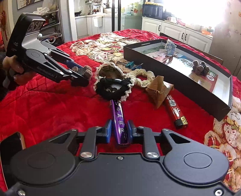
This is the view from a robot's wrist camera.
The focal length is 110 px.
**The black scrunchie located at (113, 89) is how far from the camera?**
0.187 meters or so.

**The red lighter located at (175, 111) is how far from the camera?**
0.175 meters or so.

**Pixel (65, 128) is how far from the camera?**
0.157 meters or so.

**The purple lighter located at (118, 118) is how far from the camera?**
0.143 meters or so.

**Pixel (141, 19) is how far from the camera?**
1.882 meters or so.

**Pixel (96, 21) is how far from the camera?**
2.430 meters or so.

